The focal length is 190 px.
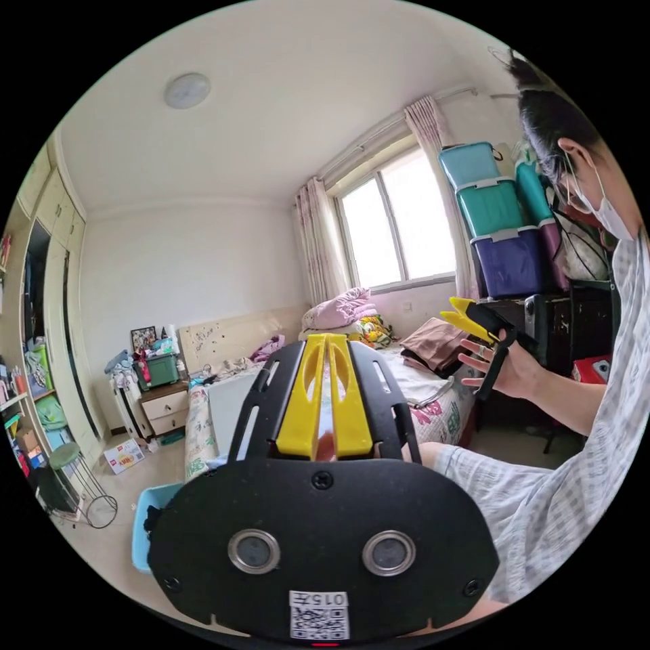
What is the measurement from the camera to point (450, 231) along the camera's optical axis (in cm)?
130.8

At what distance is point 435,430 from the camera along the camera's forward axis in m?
0.68

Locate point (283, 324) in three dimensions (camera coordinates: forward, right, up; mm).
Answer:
(3141, -728, 111)

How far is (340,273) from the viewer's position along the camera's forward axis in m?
2.69

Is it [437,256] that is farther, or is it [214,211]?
[214,211]

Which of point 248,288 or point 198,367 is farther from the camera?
point 248,288

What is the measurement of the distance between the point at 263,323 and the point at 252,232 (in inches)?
63.26

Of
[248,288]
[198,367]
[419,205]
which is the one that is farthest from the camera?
[248,288]

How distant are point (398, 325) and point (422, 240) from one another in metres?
1.05

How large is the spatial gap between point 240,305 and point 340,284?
1.57 m

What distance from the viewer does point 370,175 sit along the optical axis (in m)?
2.12

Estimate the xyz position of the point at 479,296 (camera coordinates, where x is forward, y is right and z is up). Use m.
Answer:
(1.208, 1.221, 0.279)

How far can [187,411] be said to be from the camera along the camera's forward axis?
1.69 m

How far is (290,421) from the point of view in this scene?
2.73 inches

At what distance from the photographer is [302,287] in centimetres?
347.1

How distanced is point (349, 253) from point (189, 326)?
260.2 centimetres

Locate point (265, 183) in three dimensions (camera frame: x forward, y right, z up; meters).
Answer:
(2.498, -1.017, 2.467)

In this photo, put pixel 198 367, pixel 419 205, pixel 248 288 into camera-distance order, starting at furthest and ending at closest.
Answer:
pixel 248 288 > pixel 198 367 > pixel 419 205

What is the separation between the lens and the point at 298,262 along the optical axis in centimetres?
343.0

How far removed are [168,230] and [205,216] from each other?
64.7 cm

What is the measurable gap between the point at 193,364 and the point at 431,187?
368.7 centimetres

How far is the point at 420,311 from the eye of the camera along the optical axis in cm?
194.7

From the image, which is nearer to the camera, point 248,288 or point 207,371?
point 207,371
